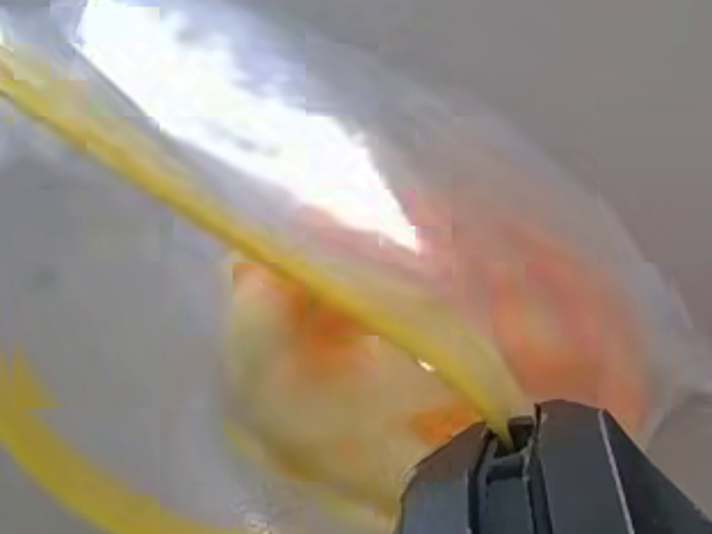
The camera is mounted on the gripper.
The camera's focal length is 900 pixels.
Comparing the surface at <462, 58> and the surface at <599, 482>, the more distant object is the surface at <462, 58>.
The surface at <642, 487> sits 7.0 cm from the camera.
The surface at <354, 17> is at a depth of 31.2 cm.
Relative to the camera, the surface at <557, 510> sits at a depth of 6.9 cm.
